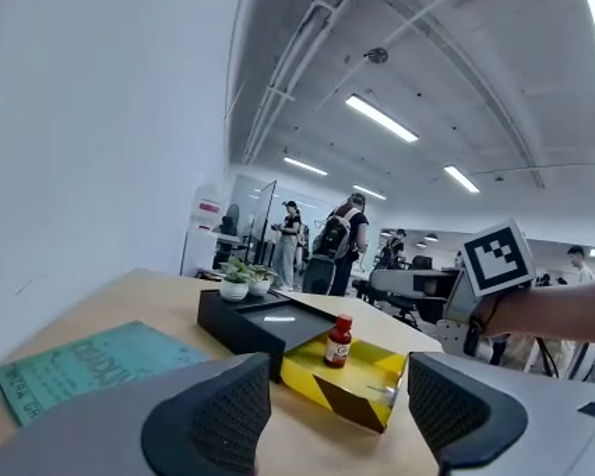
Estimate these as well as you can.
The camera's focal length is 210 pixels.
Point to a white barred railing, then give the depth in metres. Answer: White barred railing not found
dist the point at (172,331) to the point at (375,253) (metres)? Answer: 5.3
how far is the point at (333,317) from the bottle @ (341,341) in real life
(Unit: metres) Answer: 0.1
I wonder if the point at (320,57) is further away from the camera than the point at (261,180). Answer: No
